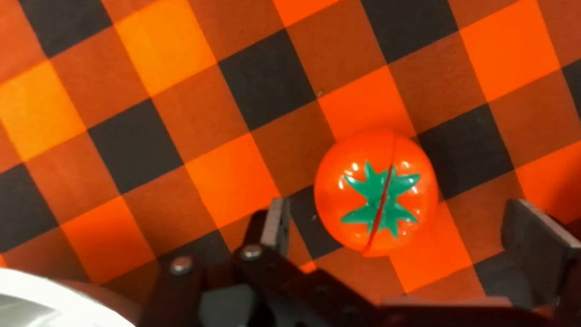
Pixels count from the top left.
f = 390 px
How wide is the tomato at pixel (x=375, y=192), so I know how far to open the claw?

Approx. 2.4 inches

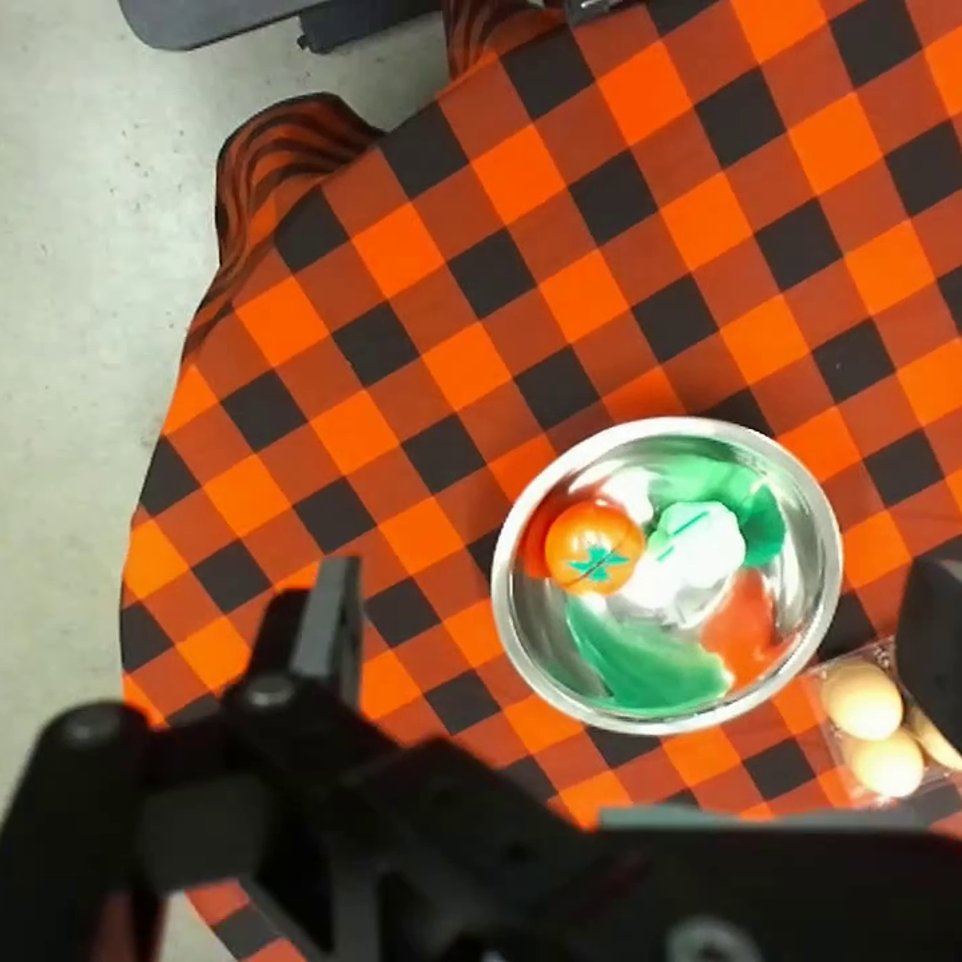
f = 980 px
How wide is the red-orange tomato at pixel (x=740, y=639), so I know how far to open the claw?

Approx. 1.9 inches

